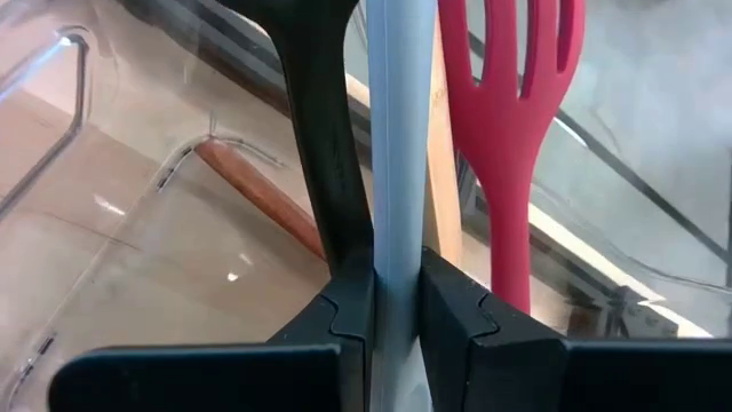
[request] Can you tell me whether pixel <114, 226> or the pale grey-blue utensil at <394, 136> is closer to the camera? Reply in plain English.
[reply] Should be the pale grey-blue utensil at <394, 136>.
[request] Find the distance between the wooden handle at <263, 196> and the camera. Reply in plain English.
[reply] Close to 160mm.
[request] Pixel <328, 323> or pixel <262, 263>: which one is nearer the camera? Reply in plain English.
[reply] It's pixel <328, 323>.
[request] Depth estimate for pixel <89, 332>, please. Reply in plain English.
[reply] 127mm.
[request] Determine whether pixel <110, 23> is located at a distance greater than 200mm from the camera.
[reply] no
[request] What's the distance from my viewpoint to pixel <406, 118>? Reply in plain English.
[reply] I'd say 78mm.
